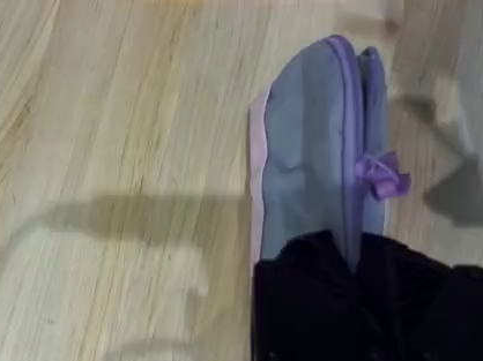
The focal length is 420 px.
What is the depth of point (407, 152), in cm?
29.2
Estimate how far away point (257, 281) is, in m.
0.152
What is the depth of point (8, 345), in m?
0.260
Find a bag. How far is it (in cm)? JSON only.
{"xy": [326, 177], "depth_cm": 18.4}
